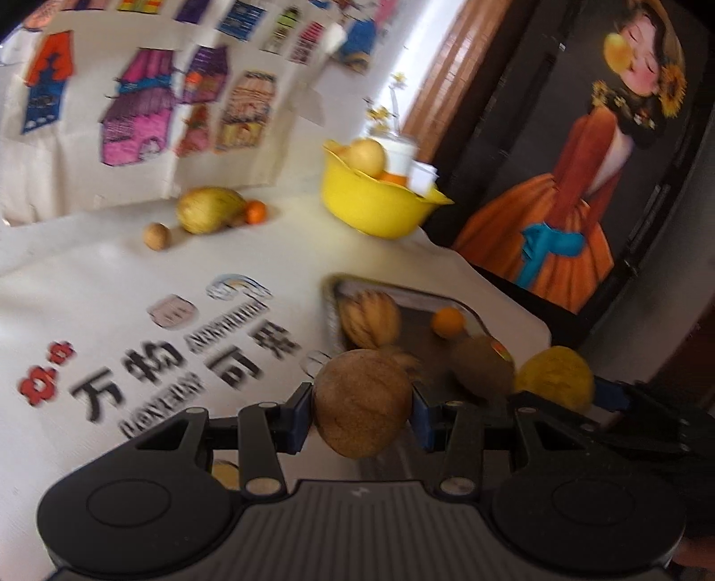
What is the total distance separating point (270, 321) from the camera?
0.891 ft

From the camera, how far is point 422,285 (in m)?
0.439

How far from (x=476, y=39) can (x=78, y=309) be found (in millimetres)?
674

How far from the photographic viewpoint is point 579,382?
0.160 meters

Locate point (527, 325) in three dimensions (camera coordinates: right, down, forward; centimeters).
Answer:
(27.9, 2.7, 49.9)

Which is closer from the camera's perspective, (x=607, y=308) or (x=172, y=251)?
(x=172, y=251)

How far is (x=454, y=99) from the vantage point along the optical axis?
48.6 cm

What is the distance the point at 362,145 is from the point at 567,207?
71.8 cm

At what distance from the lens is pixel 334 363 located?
142 millimetres

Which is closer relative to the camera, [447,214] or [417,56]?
[417,56]

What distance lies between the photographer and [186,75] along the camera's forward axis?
217mm

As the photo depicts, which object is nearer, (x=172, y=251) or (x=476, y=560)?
(x=476, y=560)

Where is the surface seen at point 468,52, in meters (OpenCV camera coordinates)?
(0.192, -0.451, 0.428)

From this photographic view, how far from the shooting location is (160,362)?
19.2 cm

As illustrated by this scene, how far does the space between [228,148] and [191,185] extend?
62mm

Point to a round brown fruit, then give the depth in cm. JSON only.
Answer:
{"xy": [362, 405], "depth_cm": 12.7}

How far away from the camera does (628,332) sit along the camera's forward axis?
1043 millimetres

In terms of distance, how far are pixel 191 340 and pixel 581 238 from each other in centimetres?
105.1
